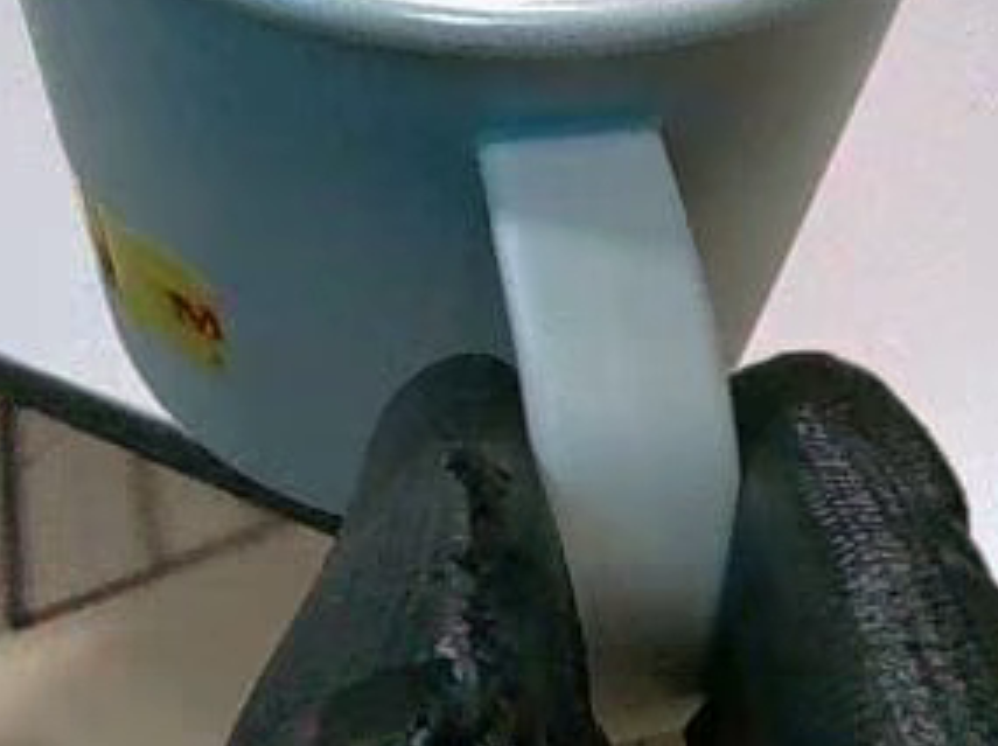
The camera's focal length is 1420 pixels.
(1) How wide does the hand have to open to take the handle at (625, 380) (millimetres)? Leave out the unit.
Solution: 11
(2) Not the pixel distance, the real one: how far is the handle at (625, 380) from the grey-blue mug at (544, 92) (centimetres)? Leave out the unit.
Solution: 1.9
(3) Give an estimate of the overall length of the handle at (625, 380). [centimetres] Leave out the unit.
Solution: 3.4
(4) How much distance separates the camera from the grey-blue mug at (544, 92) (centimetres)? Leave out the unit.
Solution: 8.5
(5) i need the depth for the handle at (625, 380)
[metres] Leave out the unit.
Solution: 0.076
